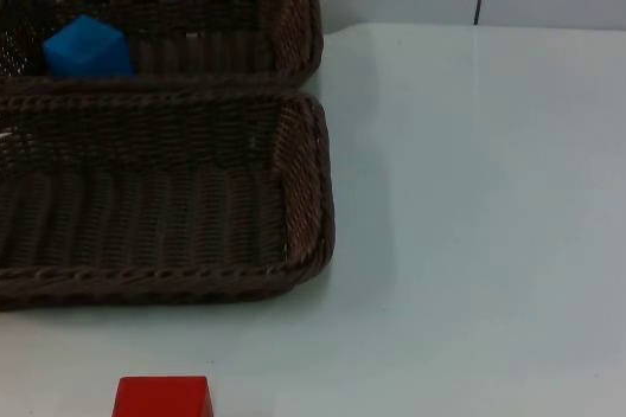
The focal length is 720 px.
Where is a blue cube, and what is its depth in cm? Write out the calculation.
Position in the image: (87, 47)
Endpoints: (44, 46), (127, 46)
Span in the image = 127 - 44 = 83 px
True span: about 6.6 cm
Depth = focal length * true span / span in the image = 720 * 6.6 / 83 = 57.3 cm
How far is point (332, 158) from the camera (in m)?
0.592
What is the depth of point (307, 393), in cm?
44.8
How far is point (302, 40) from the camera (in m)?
0.595
